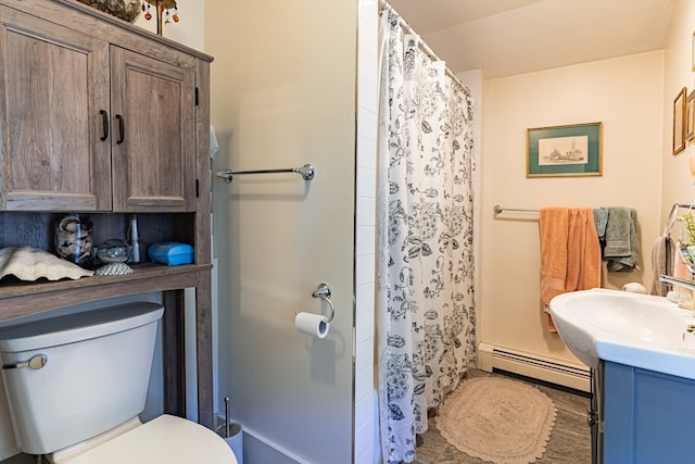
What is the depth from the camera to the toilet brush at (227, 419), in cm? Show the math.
Edges: (226, 396), (227, 437)
True size across the line of sight ≈ 20.0 cm
Apparent size = √((227 − 226)² + (437 − 396)²) = 41 px
Focal length ≈ 350 px
Depth = focal length × true size / apparent size = 350 × 20.0 / 41 = 170.7 cm
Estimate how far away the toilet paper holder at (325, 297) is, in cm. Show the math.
Edges: (316, 287), (334, 317)
True size across the line of sight ≈ 14.1 cm
Apparent size = √((334 − 316)² + (317 − 287)²) = 35 px
Depth = focal length × true size / apparent size = 350 × 14.1 / 35 = 141.0 cm
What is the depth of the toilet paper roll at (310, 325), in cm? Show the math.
Edges: (294, 318), (329, 330)
True size across the line of sight ≈ 14.1 cm
Apparent size = √((329 − 294)² + (330 − 318)²) = 37 px
Depth = focal length × true size / apparent size = 350 × 14.1 / 37 = 133.4 cm
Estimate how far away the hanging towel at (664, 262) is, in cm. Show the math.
Edges: (664, 235), (658, 295)
True size across the line of sight ≈ 25.8 cm
Apparent size = √((664 − 658)² + (295 − 235)²) = 60 px
Depth = focal length × true size / apparent size = 350 × 25.8 / 60 = 150.5 cm
